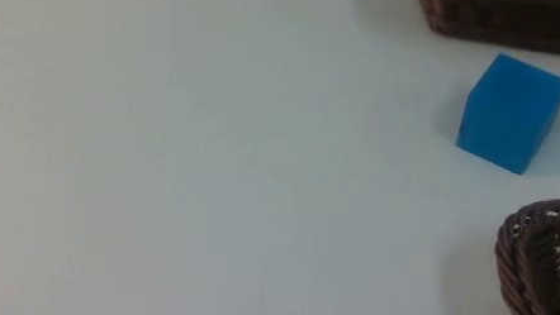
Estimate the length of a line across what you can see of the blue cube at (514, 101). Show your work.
Physical size ≈ 6.7 cm
Edges: (488, 159), (531, 66)
Apparent size = √((531 − 488)² + (159 − 66)²) = 102 px
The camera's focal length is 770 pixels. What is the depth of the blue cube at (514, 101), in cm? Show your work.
Distance = focal length × physical size ÷ apparent size = 770 × 6.7 ÷ 102 = 50.6 cm
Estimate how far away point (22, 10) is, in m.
0.62
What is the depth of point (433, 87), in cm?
56.9
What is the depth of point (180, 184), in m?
0.51
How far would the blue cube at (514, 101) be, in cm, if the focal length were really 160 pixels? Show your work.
Distance = focal length × physical size ÷ apparent size = 160 × 6.7 ÷ 102 = 10.5 cm
